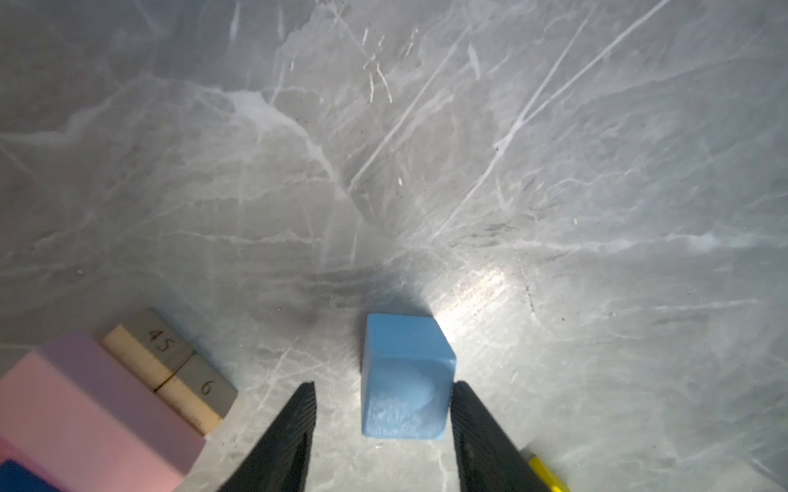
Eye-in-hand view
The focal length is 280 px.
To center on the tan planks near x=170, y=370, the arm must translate left.
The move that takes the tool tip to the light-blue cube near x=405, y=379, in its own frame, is 0.3 inches right, 0.3 inches up and 0.0 inches forward.
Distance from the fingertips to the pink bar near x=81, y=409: 3.7 inches.
